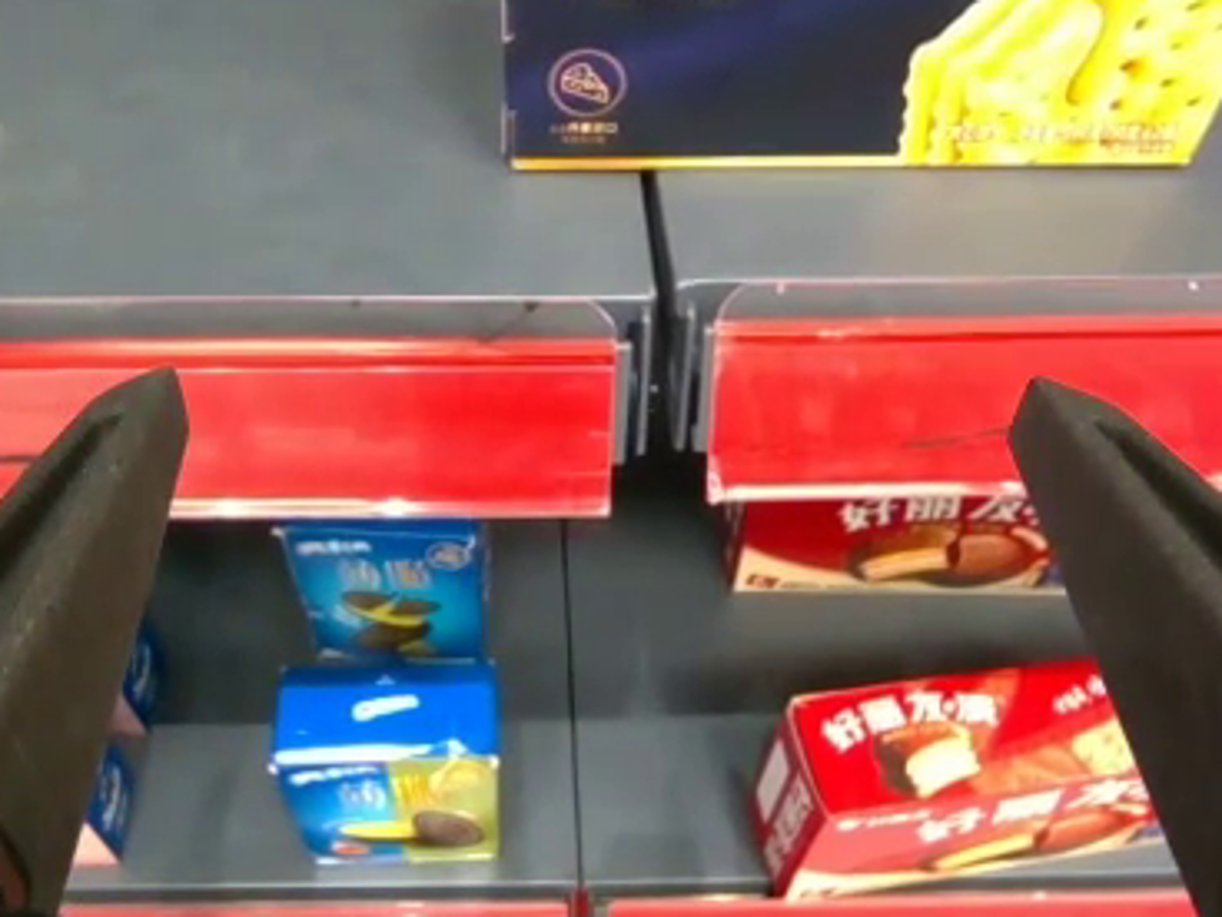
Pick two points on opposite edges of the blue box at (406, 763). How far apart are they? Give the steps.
Actual size ≈ 9.6 cm
Edges: (273, 767), (496, 761)
Size in the image = √((496 - 273)² + (767 - 761)²) = 223 px
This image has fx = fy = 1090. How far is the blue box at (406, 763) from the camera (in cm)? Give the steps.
Distance from the camera = focal length · actual size / size in the image = 1090 · 9.6 / 223 = 46.9 cm
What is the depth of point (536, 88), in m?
0.235
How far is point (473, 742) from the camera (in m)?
0.470
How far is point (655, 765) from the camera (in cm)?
59.7
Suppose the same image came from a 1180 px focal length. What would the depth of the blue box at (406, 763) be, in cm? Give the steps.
Distance from the camera = focal length · actual size / size in the image = 1180 · 9.6 / 223 = 50.8 cm
